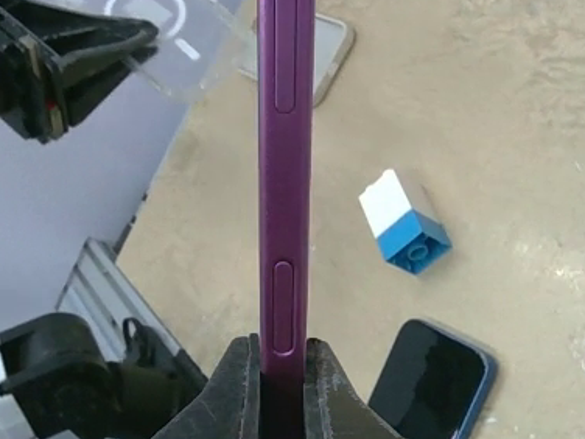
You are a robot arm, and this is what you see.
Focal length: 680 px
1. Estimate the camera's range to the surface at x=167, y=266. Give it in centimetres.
around 67.4 centimetres
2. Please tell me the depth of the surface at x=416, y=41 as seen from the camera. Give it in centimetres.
around 51.6 centimetres
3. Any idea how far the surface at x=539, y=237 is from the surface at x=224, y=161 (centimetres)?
around 34.7 centimetres
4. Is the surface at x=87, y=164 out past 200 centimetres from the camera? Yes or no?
no
